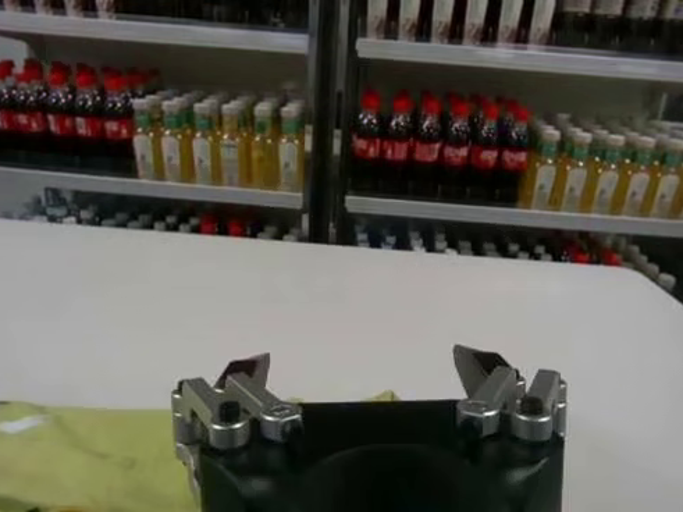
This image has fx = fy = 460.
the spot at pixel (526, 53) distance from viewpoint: 1.003 meters
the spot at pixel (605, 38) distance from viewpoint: 1.021 meters
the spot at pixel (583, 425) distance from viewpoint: 0.353 meters
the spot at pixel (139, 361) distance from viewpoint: 0.396 meters
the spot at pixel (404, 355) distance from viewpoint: 0.425 meters
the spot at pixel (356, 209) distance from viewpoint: 1.125 meters
